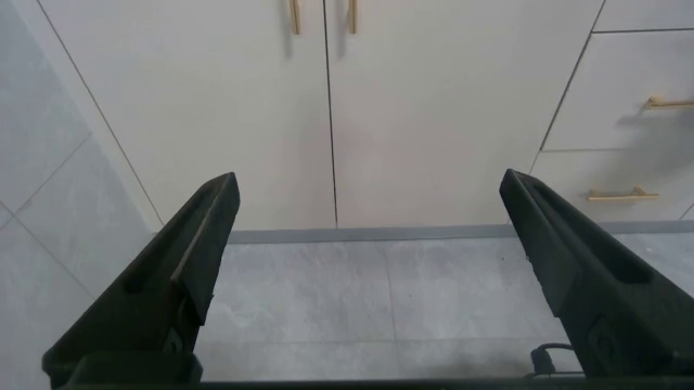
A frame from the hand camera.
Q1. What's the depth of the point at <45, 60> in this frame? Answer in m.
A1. 0.549 m.

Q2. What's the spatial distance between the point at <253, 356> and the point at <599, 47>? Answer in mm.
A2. 884 mm.

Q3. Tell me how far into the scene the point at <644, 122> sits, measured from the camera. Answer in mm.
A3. 662 mm.

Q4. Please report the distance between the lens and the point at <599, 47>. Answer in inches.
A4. 22.0 in.

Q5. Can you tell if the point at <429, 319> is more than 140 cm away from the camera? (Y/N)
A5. N.

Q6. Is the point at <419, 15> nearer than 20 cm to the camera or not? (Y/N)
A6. N.

